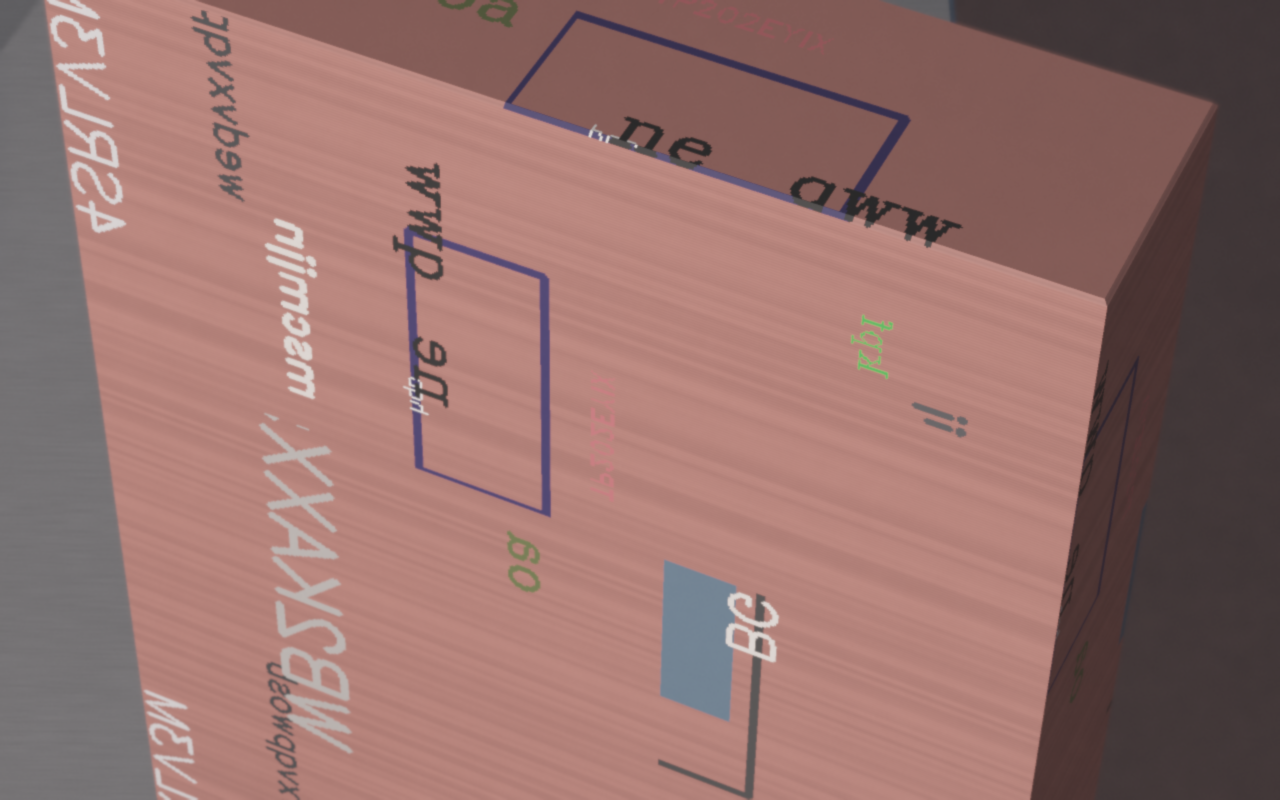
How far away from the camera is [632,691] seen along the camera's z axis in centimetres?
65.8

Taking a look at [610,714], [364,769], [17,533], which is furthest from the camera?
[17,533]

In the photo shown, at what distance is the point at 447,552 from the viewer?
0.655m

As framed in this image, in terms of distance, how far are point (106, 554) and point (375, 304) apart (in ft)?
0.933

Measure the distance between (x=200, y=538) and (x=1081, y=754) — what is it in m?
0.181

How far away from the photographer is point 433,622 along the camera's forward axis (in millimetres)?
672

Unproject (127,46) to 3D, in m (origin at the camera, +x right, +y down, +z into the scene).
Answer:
(-0.090, -0.062, 0.599)

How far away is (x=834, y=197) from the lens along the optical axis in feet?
1.809

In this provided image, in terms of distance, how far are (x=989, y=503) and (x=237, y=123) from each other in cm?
14.7

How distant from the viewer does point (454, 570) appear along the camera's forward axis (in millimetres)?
658

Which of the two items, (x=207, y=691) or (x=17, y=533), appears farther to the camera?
(x=17, y=533)

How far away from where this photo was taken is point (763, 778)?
65.8 cm

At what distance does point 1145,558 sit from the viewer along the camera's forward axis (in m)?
1.884

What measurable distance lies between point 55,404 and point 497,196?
362mm

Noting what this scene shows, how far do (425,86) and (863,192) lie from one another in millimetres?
77

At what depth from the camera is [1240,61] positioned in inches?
85.91

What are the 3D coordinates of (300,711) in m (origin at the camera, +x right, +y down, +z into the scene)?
(-0.071, 0.065, 0.714)

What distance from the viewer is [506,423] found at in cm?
62.1

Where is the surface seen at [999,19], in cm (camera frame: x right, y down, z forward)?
(23.3, -24.6, 220.8)

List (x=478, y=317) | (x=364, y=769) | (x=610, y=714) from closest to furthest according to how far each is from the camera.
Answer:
(x=478, y=317) → (x=610, y=714) → (x=364, y=769)

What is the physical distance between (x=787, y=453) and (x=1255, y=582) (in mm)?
1321

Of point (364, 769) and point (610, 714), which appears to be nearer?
point (610, 714)
